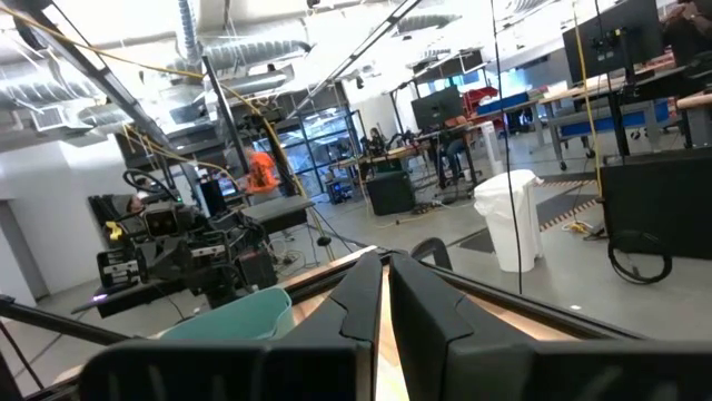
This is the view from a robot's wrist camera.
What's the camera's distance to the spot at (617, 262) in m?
1.96 m
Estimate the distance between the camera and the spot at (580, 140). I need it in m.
4.65 m
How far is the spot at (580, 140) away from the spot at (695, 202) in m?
3.23 m
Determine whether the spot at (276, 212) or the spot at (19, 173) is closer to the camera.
The spot at (276, 212)
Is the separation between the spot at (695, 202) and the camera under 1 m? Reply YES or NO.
NO
